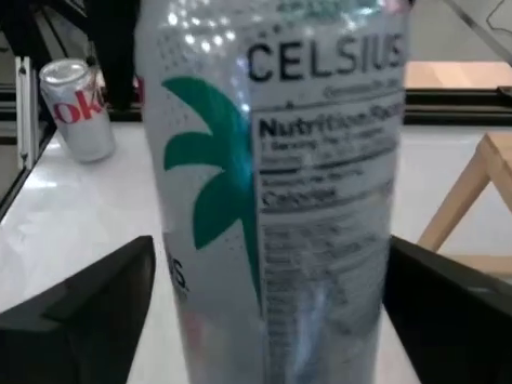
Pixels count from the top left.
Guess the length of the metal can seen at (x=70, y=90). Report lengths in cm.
approximately 13.1 centimeters
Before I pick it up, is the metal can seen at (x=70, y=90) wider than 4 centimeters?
yep
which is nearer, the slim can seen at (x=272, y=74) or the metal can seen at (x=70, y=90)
the slim can
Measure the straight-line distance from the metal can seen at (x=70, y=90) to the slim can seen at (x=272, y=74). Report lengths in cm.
approximately 41.7 centimeters
